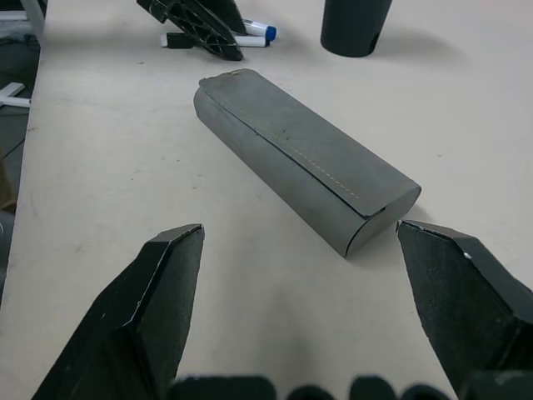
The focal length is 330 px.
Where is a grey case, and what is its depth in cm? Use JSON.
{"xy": [304, 158], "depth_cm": 16.5}
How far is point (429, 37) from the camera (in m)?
0.326
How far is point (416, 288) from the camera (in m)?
0.090
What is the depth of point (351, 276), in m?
0.153
